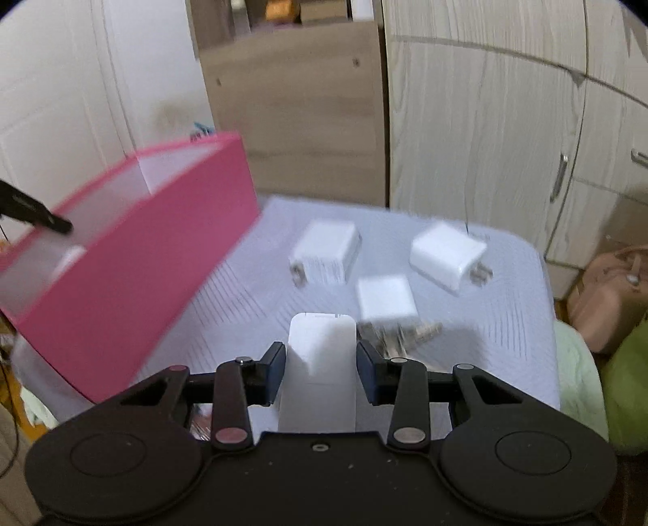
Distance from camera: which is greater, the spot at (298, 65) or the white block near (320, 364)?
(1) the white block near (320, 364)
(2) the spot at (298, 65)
2
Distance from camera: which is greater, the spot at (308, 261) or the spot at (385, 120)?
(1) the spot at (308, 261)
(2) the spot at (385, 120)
2
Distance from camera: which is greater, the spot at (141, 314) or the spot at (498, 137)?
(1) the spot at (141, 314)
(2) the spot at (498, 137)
2
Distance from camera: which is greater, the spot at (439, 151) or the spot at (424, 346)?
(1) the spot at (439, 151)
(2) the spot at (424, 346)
1
